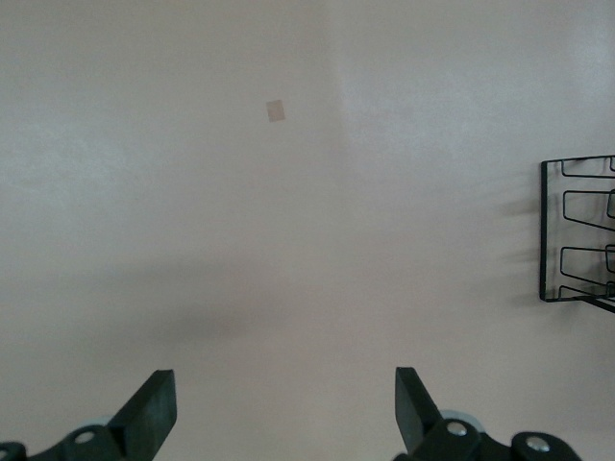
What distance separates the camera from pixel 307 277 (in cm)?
59.0

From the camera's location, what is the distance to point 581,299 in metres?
0.596

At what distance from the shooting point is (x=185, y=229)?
578 millimetres

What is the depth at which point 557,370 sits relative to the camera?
0.617m

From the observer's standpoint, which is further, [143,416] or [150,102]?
[150,102]

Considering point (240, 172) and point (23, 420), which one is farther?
point (23, 420)

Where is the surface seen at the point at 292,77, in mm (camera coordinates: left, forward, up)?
(27, 551, 234)

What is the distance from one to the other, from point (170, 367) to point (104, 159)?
1.130ft

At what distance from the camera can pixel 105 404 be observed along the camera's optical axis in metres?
0.613

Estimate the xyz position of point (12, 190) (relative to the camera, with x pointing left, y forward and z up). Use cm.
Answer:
(45.8, 56.6, 6.8)

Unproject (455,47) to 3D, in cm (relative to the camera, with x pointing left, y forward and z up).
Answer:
(-21.6, 54.9, 27.8)

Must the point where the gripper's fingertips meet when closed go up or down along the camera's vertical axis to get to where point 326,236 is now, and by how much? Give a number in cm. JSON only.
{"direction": "up", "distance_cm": 5.9}

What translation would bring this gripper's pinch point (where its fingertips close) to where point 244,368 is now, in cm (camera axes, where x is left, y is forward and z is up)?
(9.8, 44.4, -15.7)

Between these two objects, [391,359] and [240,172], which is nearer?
[240,172]

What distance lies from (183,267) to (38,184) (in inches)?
9.90

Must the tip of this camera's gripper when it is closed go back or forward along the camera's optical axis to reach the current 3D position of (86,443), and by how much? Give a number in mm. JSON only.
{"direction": "back", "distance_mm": 64}

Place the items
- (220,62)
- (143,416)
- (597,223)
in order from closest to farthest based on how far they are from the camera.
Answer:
(143,416)
(220,62)
(597,223)

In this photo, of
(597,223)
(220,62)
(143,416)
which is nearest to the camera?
(143,416)

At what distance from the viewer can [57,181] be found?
56.5cm

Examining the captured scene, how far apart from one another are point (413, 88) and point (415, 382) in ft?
1.692

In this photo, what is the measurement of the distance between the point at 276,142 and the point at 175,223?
0.655 ft

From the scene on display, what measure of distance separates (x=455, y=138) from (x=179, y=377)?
1.911 ft

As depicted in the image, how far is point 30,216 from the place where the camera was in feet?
1.874

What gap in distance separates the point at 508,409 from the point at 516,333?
134 mm

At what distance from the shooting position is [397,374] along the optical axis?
144 mm

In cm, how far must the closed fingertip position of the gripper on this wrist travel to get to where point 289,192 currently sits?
42.8

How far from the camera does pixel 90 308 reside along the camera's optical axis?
59.1cm
